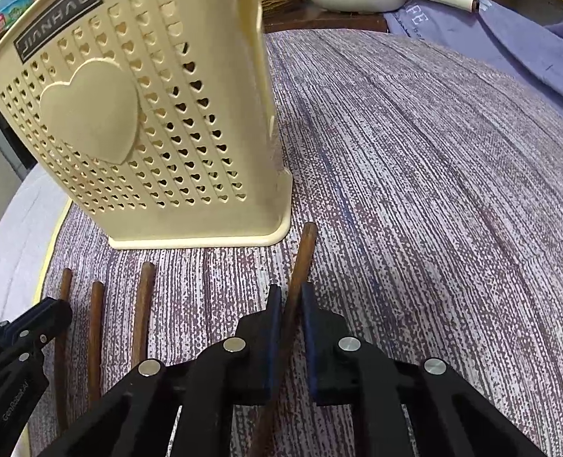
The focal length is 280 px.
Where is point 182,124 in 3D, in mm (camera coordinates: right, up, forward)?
(-37, 38, 93)

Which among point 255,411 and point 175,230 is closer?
point 255,411

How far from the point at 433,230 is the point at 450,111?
147 millimetres

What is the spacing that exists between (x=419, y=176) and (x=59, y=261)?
0.930ft

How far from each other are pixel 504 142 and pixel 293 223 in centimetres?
19.4

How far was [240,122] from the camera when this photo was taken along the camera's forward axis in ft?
0.309

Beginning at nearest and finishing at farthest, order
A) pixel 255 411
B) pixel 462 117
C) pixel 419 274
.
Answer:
pixel 255 411 < pixel 419 274 < pixel 462 117

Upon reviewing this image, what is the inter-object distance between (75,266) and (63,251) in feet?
0.091

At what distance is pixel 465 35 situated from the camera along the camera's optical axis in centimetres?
39.6

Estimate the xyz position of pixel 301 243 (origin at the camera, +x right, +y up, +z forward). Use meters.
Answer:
(0.010, -0.008, 0.147)

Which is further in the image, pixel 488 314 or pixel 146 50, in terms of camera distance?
pixel 488 314

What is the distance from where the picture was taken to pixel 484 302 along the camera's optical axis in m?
0.107

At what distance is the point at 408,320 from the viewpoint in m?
0.113

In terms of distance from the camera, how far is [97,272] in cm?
16.3

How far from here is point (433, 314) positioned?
0.112 metres

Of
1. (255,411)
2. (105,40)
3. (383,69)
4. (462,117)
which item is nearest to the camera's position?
(105,40)

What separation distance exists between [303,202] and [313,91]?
0.496ft

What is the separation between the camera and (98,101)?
0.262 ft

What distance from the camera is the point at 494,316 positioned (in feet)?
0.331

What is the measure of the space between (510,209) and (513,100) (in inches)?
7.71

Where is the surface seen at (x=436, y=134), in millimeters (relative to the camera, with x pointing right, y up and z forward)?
(123, 75, 188)

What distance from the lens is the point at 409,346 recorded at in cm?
10.6

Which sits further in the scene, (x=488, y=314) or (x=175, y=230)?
(x=175, y=230)
